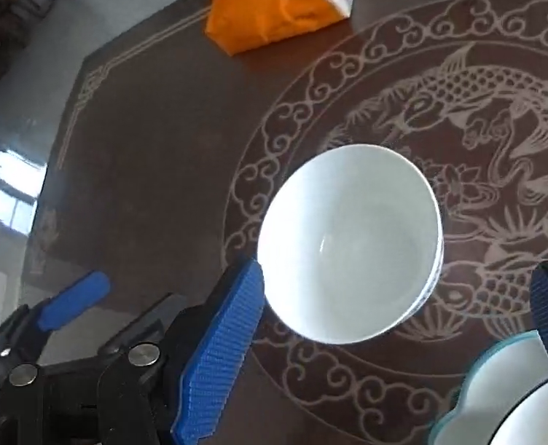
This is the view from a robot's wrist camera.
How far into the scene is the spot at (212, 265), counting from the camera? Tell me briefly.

Depth: 14.8 inches.

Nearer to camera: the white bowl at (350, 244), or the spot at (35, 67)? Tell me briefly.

The white bowl at (350, 244), it seems.

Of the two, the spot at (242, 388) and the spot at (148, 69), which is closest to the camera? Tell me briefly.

The spot at (242, 388) is nearer.

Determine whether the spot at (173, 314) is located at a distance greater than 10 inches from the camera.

no

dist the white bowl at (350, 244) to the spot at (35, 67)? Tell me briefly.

My estimate is 141.9 inches.

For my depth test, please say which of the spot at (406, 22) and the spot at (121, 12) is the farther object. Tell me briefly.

Looks like the spot at (121, 12).

